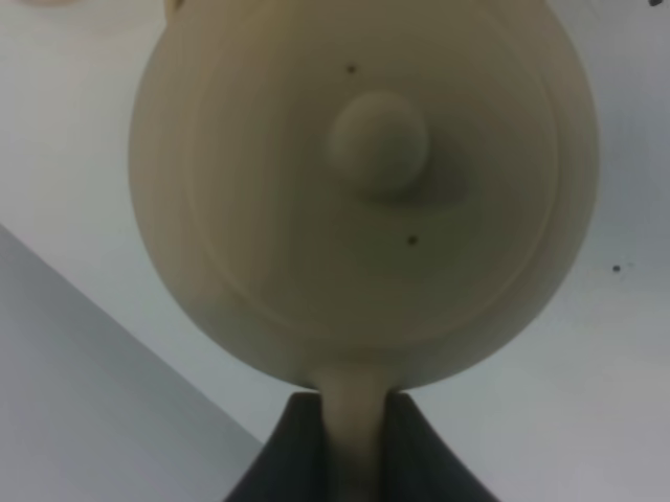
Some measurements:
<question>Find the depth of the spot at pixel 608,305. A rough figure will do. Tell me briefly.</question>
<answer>The distance between the lens and the spot at pixel 608,305 is 0.23 meters.</answer>
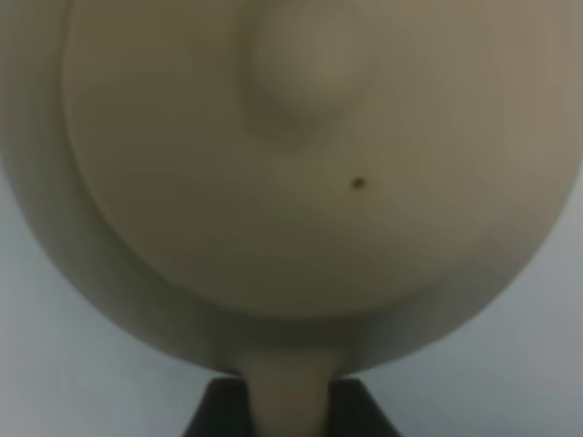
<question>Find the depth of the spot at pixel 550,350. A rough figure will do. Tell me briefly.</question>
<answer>The distance between the lens and the spot at pixel 550,350 is 0.26 meters.</answer>
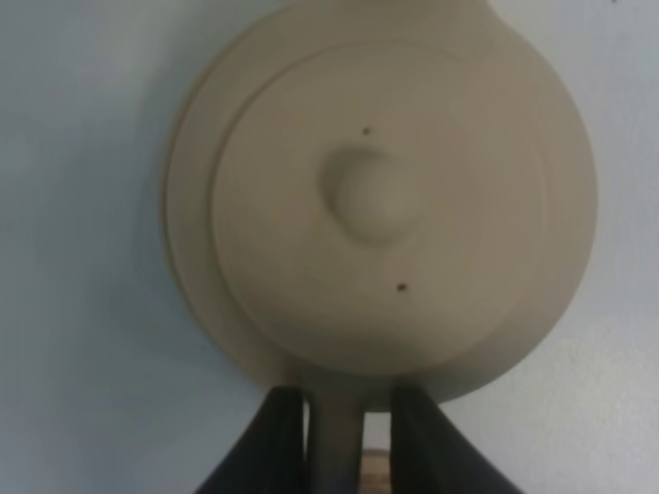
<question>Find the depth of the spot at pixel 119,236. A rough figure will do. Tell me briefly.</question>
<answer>The distance between the lens and the spot at pixel 119,236 is 0.18 meters.</answer>
